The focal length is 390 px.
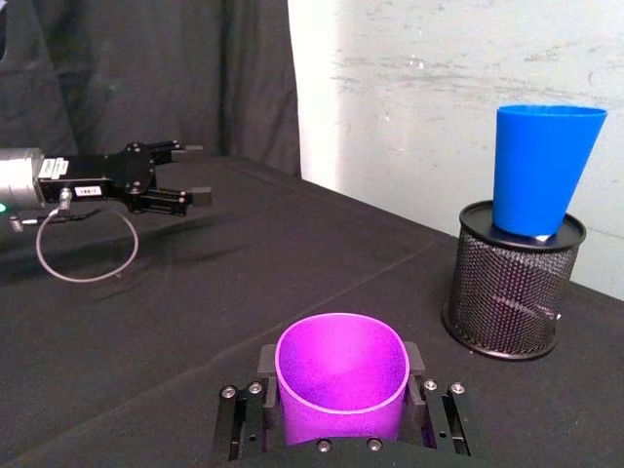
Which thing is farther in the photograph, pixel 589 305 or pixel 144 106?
pixel 144 106

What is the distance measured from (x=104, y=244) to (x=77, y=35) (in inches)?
17.00

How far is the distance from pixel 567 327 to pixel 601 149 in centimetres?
37.1

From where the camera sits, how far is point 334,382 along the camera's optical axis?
0.577 ft

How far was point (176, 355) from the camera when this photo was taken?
304 millimetres

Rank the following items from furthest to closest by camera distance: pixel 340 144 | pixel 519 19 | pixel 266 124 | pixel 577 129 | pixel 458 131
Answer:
1. pixel 340 144
2. pixel 266 124
3. pixel 458 131
4. pixel 519 19
5. pixel 577 129

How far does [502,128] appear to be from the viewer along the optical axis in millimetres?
250

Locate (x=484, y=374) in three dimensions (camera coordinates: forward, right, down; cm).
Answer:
(27.7, 12.5, 10.2)

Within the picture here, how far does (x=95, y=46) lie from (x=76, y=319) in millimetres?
566

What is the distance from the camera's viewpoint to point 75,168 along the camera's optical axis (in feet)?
1.173

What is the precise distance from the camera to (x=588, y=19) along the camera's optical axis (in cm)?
52.4

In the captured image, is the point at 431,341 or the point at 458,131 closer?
the point at 431,341

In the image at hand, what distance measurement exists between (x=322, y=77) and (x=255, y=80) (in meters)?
0.213

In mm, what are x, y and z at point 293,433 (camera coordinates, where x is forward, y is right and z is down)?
(141, -6, 74)

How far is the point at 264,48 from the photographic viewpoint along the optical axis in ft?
2.852

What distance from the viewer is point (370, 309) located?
352 mm

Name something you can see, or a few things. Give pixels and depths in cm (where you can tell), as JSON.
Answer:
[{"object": "black wire-mesh pen holder", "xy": [509, 291]}, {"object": "blue cup", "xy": [544, 167], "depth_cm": 23.8}, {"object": "purple cup", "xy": [340, 374], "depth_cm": 17.5}]

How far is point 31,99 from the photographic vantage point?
649 mm
